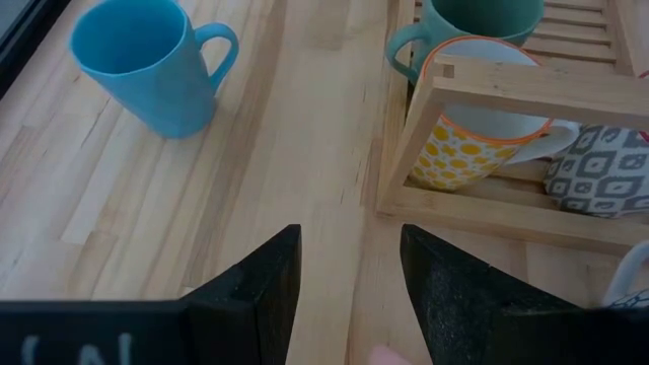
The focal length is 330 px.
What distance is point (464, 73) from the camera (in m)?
0.14

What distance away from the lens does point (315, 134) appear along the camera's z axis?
1.056 ft

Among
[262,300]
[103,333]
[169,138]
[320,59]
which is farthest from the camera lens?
[320,59]

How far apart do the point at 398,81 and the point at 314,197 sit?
14.8cm

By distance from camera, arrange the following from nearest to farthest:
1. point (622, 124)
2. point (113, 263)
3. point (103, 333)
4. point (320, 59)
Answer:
point (103, 333) → point (622, 124) → point (113, 263) → point (320, 59)

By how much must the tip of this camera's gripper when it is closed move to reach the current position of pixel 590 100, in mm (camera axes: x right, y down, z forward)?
(96, -53, 21)

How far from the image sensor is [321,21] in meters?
0.38

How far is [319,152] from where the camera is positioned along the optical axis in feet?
1.03

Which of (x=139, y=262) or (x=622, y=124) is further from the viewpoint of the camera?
(x=139, y=262)

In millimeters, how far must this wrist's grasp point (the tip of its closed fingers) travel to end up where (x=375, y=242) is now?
174

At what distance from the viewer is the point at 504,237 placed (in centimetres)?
27.9

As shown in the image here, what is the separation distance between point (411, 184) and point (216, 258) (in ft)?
0.58

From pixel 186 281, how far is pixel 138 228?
0.217 ft

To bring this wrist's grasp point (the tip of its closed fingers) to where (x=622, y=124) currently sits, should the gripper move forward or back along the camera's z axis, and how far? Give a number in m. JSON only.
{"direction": "forward", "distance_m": 0.023}

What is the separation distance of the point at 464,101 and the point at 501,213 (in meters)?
0.16

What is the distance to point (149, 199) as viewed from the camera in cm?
29.4

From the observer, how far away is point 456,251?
0.278 ft

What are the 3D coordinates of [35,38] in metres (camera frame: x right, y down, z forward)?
(-0.327, -0.166, 0.365)

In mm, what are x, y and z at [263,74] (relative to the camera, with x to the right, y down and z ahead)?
(-68, -119, 352)

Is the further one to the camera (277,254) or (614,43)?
(614,43)

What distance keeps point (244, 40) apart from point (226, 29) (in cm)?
11.3

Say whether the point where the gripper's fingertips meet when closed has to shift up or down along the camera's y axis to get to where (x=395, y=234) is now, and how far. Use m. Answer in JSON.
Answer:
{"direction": "down", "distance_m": 0.023}

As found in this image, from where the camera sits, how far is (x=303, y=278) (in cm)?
26.7

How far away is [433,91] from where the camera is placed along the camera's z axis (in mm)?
135

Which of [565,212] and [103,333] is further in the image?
[565,212]

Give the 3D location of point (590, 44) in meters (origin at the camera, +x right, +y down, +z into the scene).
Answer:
(0.306, -0.164, 0.376)

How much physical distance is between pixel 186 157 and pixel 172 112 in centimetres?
4.7
